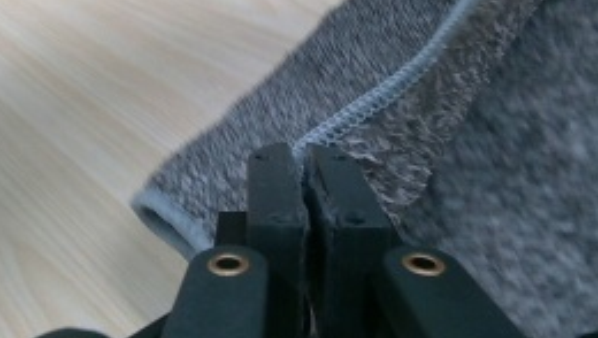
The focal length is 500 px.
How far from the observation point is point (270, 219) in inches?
3.14

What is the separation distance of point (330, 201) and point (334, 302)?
0.017 metres

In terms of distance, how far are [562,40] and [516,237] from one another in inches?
4.22

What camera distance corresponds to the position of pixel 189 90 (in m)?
0.236

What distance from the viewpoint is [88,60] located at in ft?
0.832

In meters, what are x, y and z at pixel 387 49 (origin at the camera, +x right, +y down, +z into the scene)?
(0.040, -0.055, 0.230)

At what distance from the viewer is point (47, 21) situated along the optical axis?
0.913 feet

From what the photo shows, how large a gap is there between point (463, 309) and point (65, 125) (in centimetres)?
21.0

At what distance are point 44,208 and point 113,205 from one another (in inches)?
1.17

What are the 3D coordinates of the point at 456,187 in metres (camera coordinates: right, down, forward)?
(0.058, 0.007, 0.194)

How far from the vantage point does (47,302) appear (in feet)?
0.565

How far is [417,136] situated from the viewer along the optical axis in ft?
0.586

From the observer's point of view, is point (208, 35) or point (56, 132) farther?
point (208, 35)

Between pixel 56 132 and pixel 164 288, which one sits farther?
pixel 56 132

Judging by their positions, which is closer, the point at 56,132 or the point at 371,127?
the point at 371,127

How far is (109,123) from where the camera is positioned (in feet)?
0.740

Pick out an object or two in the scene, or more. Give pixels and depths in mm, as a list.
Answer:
- towel [560, 175]: 194 mm

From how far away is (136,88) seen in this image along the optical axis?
23.8 cm
